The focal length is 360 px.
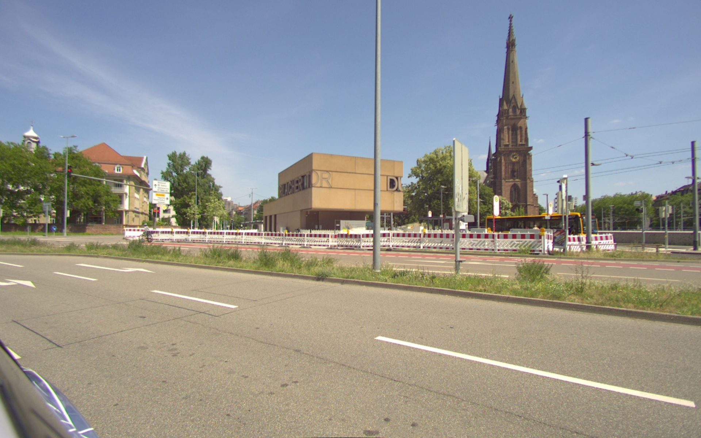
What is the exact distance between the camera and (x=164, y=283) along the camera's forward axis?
961 centimetres

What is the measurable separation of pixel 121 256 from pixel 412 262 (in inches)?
498

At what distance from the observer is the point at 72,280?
33.8ft

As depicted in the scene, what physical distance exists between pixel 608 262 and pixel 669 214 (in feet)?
58.2

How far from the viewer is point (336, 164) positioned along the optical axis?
105ft

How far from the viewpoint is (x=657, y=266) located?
13289mm

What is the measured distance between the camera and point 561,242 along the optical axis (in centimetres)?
1714

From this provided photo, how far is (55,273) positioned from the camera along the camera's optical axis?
11.8 m

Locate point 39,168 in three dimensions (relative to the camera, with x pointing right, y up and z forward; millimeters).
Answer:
(-63971, 10075, 76210)

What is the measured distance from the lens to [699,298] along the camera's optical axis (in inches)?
249

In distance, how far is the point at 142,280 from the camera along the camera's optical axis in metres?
10.0

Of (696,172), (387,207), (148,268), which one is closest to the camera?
(148,268)

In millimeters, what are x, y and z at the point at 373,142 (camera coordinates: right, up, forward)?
(781, 1992, 9900)

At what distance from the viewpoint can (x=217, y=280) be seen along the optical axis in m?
10.0

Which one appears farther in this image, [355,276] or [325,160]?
[325,160]

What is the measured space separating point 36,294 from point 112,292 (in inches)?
61.5

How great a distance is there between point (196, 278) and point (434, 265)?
868 centimetres

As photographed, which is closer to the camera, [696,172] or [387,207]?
[696,172]

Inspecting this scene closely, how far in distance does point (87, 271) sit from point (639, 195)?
32.6 m

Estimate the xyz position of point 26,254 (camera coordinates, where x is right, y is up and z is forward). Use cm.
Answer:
(-1564, -178, 1790)

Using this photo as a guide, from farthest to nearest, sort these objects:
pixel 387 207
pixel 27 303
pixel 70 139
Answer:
pixel 70 139 → pixel 387 207 → pixel 27 303

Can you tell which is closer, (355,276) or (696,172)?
(355,276)

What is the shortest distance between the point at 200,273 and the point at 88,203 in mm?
85024
